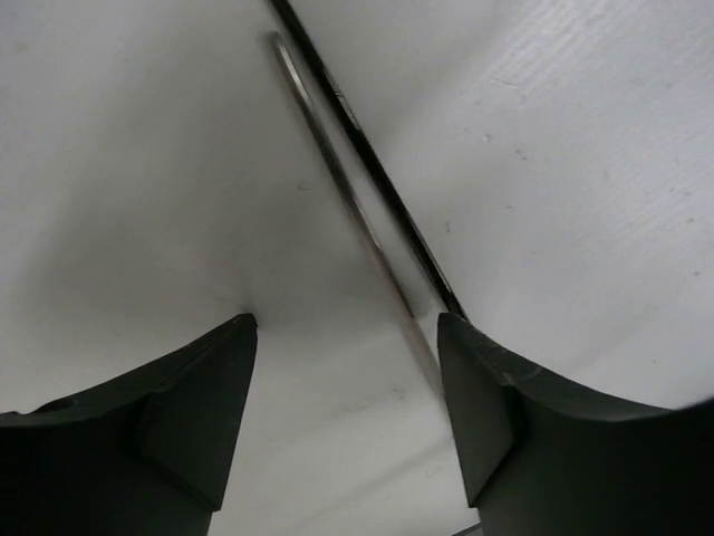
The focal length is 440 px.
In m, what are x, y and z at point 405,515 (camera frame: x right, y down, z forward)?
(0.029, 0.154, 0.277)

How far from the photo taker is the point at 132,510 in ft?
0.238

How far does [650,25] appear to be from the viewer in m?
0.102

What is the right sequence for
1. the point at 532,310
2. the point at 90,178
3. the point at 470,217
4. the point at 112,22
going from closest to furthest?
1. the point at 112,22
2. the point at 90,178
3. the point at 470,217
4. the point at 532,310

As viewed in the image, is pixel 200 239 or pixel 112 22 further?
pixel 200 239

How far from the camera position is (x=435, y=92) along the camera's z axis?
0.107m

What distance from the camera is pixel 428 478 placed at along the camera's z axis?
245 mm

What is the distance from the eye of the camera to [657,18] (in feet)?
0.331

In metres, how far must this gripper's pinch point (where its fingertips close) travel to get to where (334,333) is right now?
0.011

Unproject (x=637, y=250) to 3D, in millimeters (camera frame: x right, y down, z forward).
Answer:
(96, -8, 149)

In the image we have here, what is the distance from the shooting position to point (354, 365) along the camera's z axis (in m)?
0.172

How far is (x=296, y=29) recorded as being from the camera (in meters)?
0.094

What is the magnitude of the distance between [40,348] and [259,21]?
0.428 feet

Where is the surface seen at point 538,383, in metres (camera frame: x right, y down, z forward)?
(0.035, 0.021, 0.084)

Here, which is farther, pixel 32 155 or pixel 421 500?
pixel 421 500

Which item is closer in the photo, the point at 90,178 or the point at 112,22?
the point at 112,22

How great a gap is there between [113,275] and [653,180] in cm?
16.6

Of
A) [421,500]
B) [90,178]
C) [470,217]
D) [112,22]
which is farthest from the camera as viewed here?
[421,500]

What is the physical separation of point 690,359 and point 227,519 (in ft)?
0.839

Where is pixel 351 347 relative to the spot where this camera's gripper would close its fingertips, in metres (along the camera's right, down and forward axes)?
(0.003, 0.011, 0.015)

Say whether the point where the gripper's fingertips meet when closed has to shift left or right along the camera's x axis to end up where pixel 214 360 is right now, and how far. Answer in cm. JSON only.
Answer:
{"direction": "left", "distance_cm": 3.1}

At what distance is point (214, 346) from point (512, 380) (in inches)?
2.82

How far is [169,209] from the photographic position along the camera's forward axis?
119 millimetres

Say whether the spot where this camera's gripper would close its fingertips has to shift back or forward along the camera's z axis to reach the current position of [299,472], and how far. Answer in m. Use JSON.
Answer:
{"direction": "forward", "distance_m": 0.074}

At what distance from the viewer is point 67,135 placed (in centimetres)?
10.3

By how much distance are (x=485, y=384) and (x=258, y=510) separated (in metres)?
0.210

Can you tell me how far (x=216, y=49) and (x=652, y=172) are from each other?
0.409 feet
